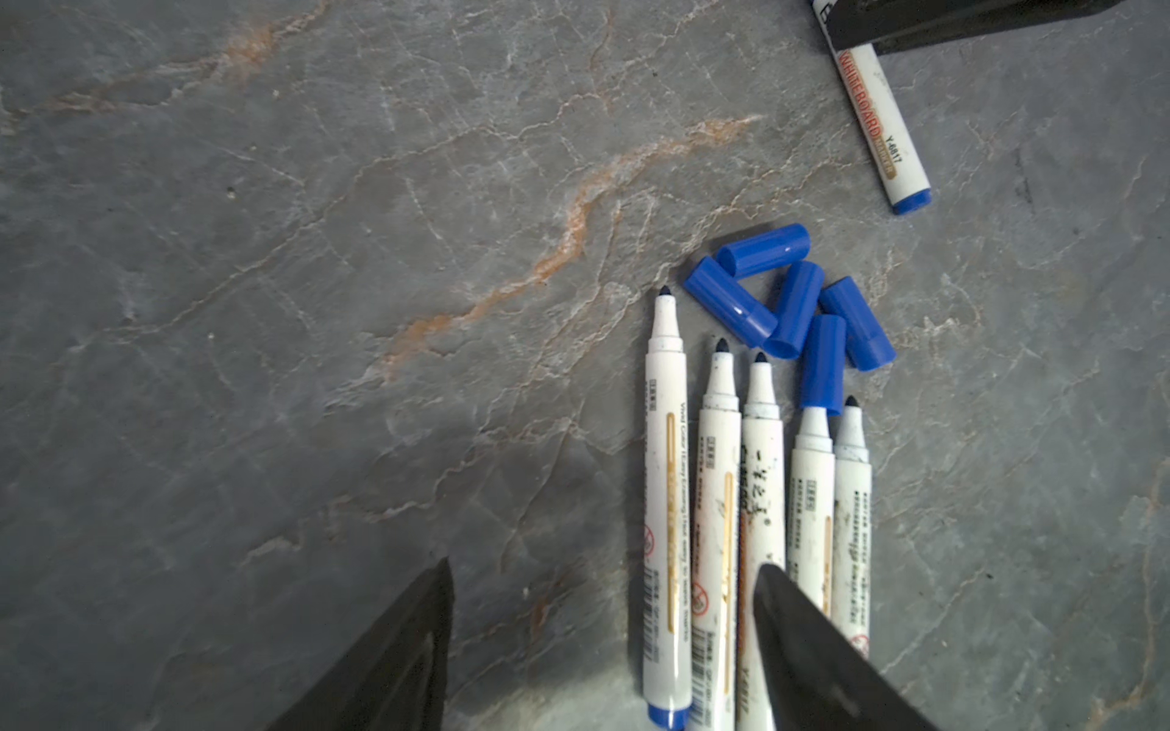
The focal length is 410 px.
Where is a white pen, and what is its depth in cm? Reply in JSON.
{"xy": [762, 493], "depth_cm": 13.6}
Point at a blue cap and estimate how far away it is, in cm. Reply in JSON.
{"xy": [871, 351], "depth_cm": 15.7}
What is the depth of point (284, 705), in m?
0.106
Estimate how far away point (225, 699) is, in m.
0.103
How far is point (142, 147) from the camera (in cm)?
11.7
